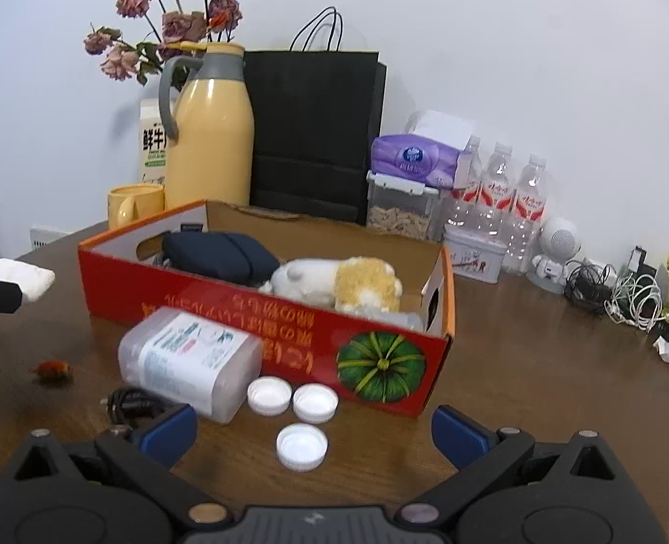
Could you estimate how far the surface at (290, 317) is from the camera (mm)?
235 millimetres.
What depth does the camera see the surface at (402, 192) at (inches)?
21.1 inches.
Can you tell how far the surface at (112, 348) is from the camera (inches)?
10.2 inches.
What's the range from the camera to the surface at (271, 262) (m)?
0.387 metres.
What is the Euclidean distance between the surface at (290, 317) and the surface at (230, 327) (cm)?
5.0 centimetres.
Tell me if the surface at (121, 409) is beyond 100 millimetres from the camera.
Yes.
